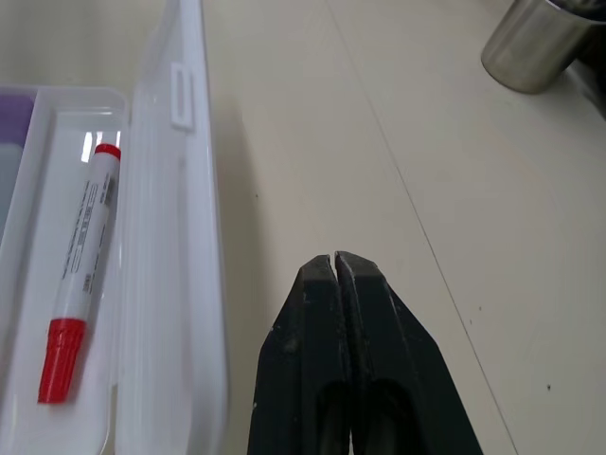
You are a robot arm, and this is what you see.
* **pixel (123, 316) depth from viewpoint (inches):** 6.6
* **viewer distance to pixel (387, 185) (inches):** 9.8
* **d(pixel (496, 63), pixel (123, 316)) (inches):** 14.5
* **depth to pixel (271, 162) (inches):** 9.2
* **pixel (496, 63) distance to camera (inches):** 13.5
